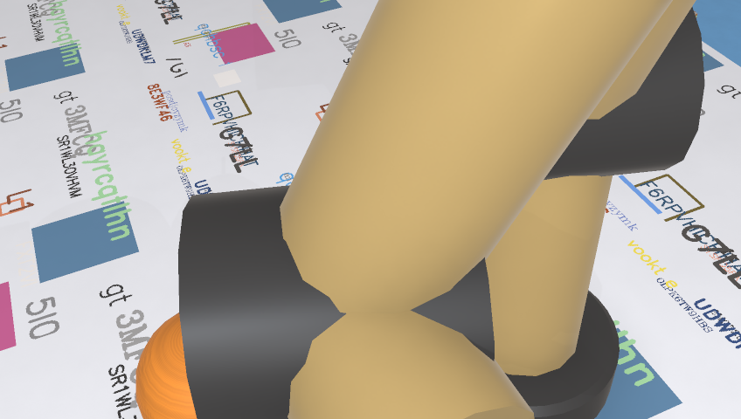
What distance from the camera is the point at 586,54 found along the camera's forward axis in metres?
0.177

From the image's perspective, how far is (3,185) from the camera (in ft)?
2.002

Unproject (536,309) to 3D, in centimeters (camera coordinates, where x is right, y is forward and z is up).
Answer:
(8.0, 38.0, -4.9)

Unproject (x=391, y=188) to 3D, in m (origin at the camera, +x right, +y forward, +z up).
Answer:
(0.006, 0.201, 0.006)

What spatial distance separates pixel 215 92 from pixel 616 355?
42.1 centimetres

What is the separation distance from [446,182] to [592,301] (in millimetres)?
284

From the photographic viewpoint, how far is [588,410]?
0.416 meters

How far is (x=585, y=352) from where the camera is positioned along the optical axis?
426 mm

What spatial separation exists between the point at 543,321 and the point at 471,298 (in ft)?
0.558

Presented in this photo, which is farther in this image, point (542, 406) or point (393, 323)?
point (542, 406)

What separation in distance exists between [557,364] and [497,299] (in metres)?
0.062

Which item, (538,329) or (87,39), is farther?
(87,39)

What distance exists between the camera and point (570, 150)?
0.301 metres

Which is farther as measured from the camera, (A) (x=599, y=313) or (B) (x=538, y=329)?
(A) (x=599, y=313)

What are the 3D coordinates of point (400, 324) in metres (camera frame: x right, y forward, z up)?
(0.009, 0.222, -0.033)

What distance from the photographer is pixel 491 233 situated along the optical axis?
0.705 ft

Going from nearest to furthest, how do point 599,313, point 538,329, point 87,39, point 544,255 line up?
point 544,255 → point 538,329 → point 599,313 → point 87,39

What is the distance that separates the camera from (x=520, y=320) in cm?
38.7

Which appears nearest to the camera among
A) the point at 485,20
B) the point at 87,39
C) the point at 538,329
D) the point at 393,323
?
the point at 485,20

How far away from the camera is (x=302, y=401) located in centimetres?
22.4

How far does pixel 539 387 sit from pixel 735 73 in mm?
405

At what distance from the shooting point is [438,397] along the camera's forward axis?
20.6 centimetres

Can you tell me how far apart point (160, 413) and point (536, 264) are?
197 millimetres
